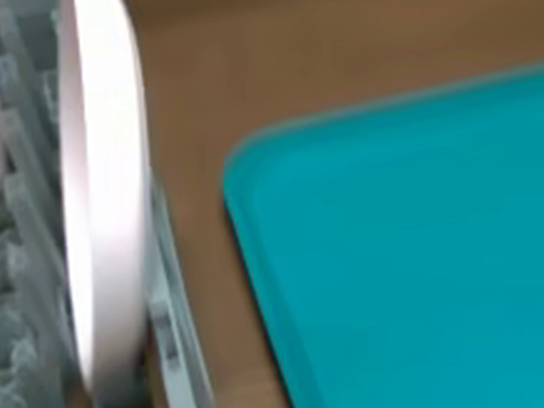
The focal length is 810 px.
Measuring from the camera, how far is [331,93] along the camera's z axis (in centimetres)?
58.9

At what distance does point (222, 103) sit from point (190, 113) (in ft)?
0.08

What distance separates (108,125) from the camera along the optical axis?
1.008 ft

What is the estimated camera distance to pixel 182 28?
26.29 inches

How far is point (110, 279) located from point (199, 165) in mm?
241

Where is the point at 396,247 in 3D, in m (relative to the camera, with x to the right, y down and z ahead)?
(0.073, 0.026, 0.467)

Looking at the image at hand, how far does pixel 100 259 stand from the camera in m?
0.31

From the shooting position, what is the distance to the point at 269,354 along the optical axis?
42.3cm

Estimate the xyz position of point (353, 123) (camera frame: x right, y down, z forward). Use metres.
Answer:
(0.055, -0.052, 0.540)

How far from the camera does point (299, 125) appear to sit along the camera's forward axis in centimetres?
53.4

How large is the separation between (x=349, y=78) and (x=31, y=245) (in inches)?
10.76

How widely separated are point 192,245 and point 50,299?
0.398 feet

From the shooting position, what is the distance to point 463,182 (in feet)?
1.65

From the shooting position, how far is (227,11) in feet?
2.24

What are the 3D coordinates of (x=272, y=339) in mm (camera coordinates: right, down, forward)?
(1, 69, 408)

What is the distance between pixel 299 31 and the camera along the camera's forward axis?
651 mm
